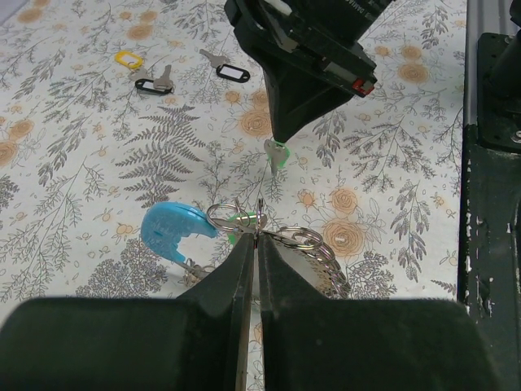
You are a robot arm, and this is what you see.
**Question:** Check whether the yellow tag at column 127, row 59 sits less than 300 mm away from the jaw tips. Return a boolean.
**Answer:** false

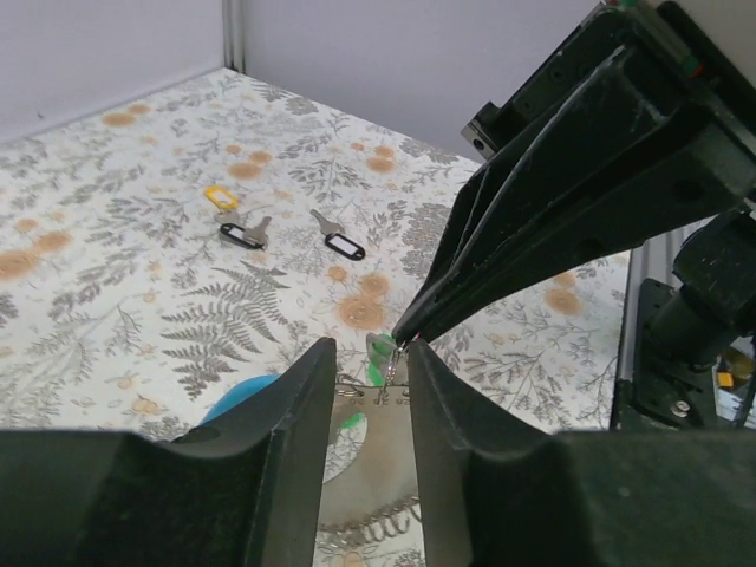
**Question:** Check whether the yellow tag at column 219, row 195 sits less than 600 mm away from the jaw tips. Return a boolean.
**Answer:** true

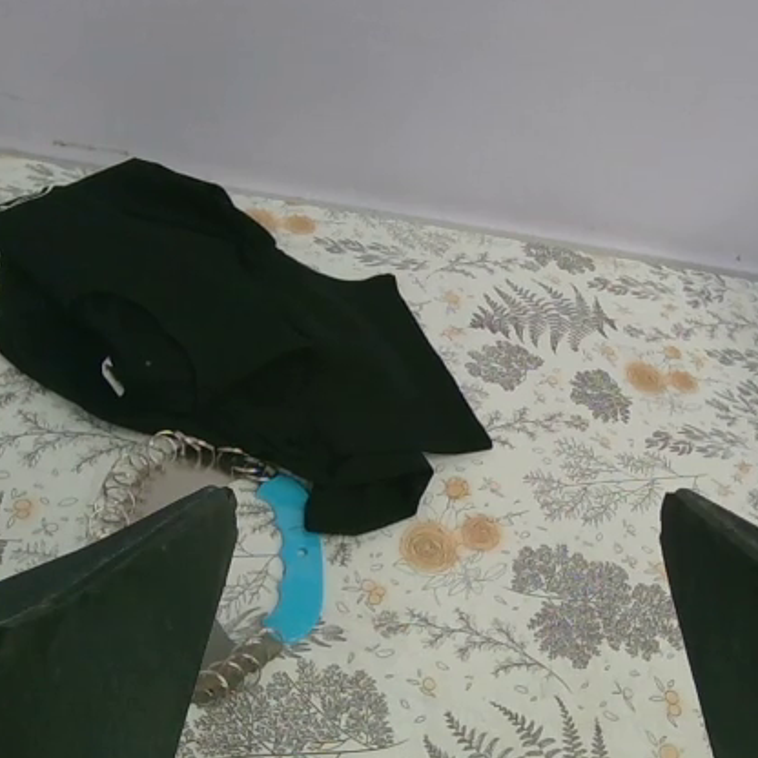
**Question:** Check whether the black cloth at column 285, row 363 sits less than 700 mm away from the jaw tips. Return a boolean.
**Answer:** true

